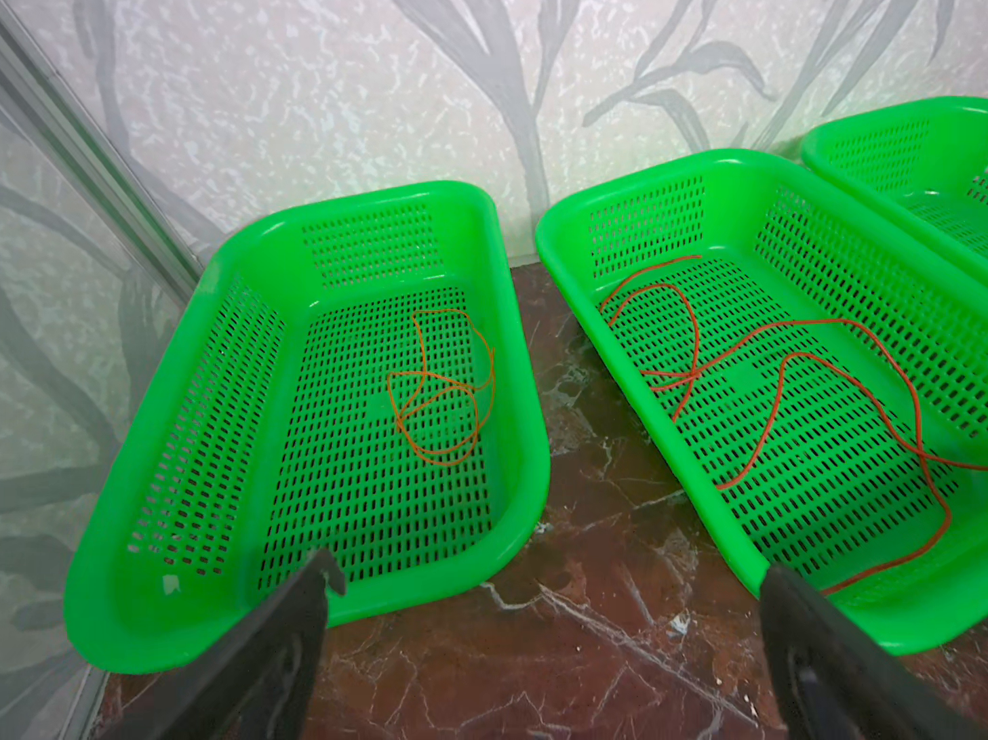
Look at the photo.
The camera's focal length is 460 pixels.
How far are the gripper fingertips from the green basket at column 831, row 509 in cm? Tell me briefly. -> Estimated at 31.1 cm.
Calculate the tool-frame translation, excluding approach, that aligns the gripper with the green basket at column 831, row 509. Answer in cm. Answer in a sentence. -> The gripper should go 20.6 cm right and 16.0 cm down.
